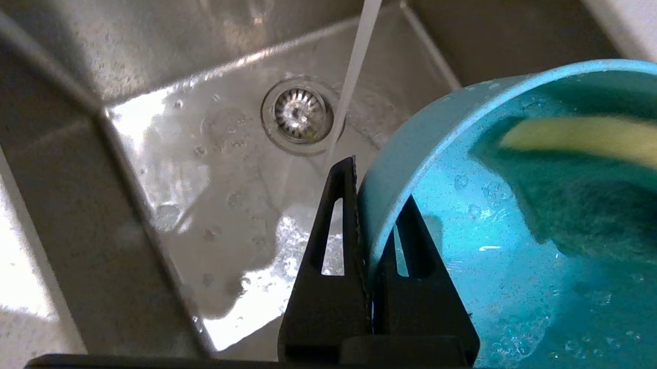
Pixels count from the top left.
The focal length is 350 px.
- In three-dimensional space, how far apart are the drain strainer at 300,108 and the spot at pixel 250,159, in mm? A rough figure will do. Return JSON.
- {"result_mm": 99}
- The drain strainer at 300,108 is how far from the camera, in mm? A rough figure will do. Return JSON.
- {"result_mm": 472}
- What is the depth value of the spot at pixel 250,159, in mm? A rough figure will do. Return JSON.
- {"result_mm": 440}
- quick q: the spot at pixel 226,23 under 200 millimetres from the cam? Return JSON.
- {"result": false}
- How far is the spot at pixel 574,50 from me, looking through this camera, in mm? A rough figure will do. Return JSON.
- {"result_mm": 353}
- Checking: how far is the spot at pixel 143,124 from my camera right now, in mm? A rough figure will do. Return JSON.
- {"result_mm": 434}
- Let me know the depth of the spot at pixel 506,8. Give it in mm. A rough figure will do. Return JSON.
- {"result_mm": 397}
